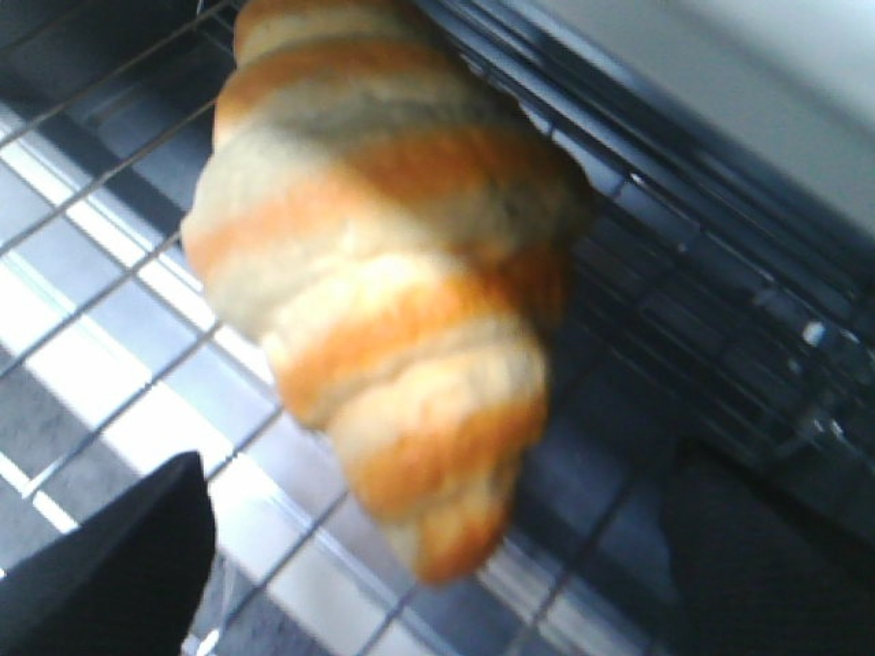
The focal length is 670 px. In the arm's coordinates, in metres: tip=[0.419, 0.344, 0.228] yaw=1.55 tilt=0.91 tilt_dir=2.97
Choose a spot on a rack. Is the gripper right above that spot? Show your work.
Rack: at (122, 340)
Where the gripper would land: (432, 517)
Error right in the picture ~ -0.077 m
Error up in the picture ~ 0.057 m
Picture right, in the arm's axes = (cos(yaw), sin(yaw)) = (cos(1.55), sin(1.55)) = (0.021, 1.000)
Picture up, in the arm's axes = (-sin(yaw), cos(yaw)) = (-1.000, 0.021)
Move = error right * picture right + error up * picture up = -0.077 * (0.021, 1.000) + 0.057 * (-1.000, 0.021) = (-0.059, -0.076) m
Goal = tip + move = (0.419, 0.344) + (-0.059, -0.076) = (0.360, 0.268) m
Length of the move = sqrt((-0.059)**2 + (-0.076)**2) = 0.096 m
Lined up (within 0.02 m)? 0.096 >= 0.02, so no
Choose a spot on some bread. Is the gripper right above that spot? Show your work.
Bread: at (384, 301)
Where the gripper would land: (432, 517)
Error right in the picture ~ -0.013 m
Error up in the picture ~ 0.035 m
Picture right, in the arm's axes = (cos(yaw), sin(yaw)) = (cos(1.55), sin(1.55)) = (0.021, 1.000)
Picture up, in the arm's axes = (-sin(yaw), cos(yaw)) = (-1.000, 0.021)
Move = error right * picture right + error up * picture up = -0.013 * (0.021, 1.000) + 0.035 * (-1.000, 0.021) = (-0.035, -0.012) m
Goal = tip + move = (0.419, 0.344) + (-0.035, -0.012) = (0.384, 0.332) m
Length of the move = sqrt((-0.035)**2 + (-0.012)**2) = 0.037 m
Lined up (within 0.02 m)? 0.037 >= 0.02, so no
